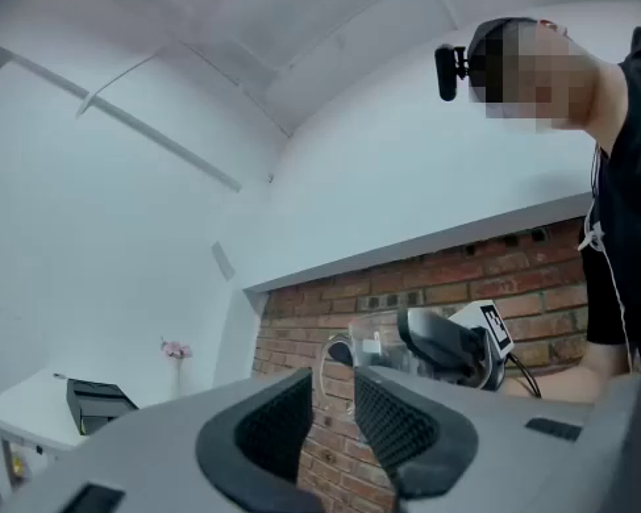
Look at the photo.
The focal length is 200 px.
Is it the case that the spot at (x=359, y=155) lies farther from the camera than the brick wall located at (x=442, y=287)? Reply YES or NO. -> YES
